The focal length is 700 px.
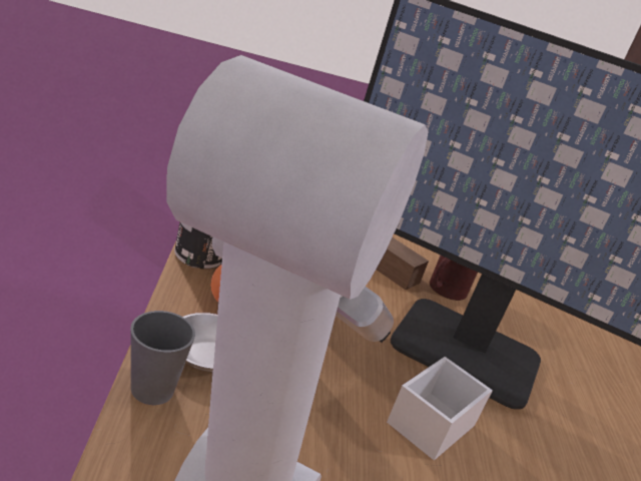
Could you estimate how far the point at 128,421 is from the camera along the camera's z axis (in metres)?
0.823

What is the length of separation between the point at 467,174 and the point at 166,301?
1.556ft

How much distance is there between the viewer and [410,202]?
106.8 centimetres

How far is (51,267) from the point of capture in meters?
2.520

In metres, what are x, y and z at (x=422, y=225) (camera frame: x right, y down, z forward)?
(0.153, -0.022, 1.073)

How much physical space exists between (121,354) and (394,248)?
1.292m

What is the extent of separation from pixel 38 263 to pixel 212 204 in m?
2.363

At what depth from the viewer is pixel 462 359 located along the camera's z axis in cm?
108.9

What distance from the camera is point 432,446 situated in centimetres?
89.9

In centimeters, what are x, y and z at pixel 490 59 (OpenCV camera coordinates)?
(22.5, -24.0, 94.5)

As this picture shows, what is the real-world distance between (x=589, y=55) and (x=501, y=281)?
1.110 ft

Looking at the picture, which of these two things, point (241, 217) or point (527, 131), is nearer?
point (241, 217)

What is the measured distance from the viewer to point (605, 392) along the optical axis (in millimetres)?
1131

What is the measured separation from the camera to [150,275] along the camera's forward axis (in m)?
2.636

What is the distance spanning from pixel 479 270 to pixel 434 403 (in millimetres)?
211

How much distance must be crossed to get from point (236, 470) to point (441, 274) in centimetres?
75.4

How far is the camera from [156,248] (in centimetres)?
280.1

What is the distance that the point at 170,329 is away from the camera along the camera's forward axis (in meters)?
0.869

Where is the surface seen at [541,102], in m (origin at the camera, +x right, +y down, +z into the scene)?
(0.290, -0.181, 0.938)

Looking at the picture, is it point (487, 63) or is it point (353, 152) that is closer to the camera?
point (353, 152)
